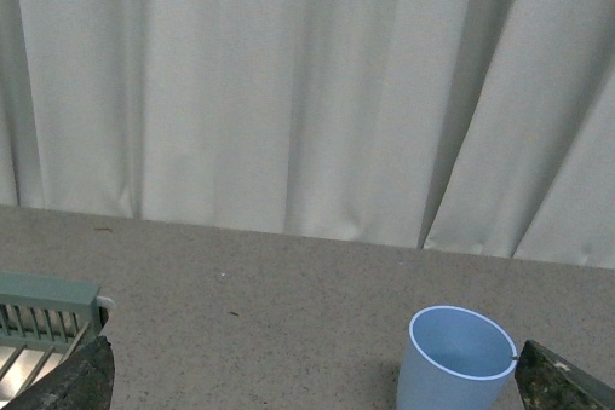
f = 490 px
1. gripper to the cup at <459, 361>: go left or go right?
Right
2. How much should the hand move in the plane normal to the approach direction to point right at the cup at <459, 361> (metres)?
Right by 0.153 metres; down by 0.202 metres
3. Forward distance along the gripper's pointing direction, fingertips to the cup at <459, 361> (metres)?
0.233 metres
